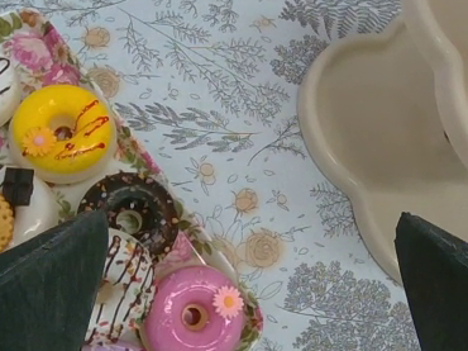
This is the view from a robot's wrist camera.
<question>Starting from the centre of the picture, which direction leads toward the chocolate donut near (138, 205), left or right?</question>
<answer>Left.</answer>
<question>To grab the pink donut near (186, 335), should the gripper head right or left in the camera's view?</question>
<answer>Left.</answer>
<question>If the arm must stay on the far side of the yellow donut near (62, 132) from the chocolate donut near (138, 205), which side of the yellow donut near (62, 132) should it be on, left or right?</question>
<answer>Left.</answer>
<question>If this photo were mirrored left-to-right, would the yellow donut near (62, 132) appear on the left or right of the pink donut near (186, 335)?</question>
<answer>Right.</answer>
